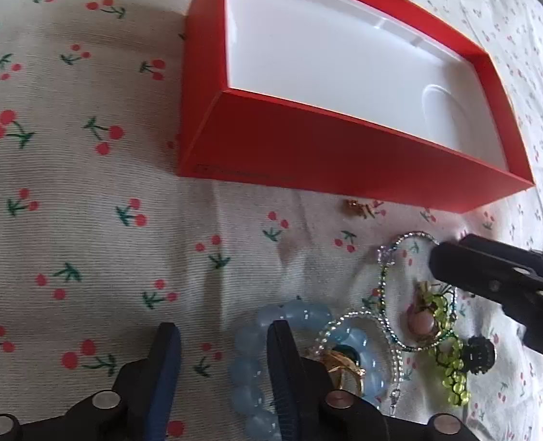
depth reading for the spot at (x=291, y=429): 7.5 cm
range offset the spot at (x=409, y=108) behind the spot at (x=14, y=126): 5.2 cm
the spot at (x=352, y=328) / the spot at (x=218, y=376) distance: 6.4 cm
the spot at (x=333, y=116) z distance from camera: 10.1 cm
the spot at (x=409, y=108) ↔ the spot at (x=333, y=116) distance: 7.4 cm
Euclidean the spot at (x=102, y=106)–the spot at (x=291, y=429): 12.8 cm
